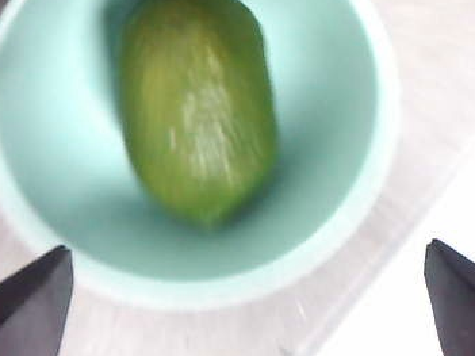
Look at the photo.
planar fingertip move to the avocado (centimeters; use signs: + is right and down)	(-1.7, -0.9)
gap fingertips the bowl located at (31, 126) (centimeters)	10.4
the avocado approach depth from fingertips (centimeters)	6.8
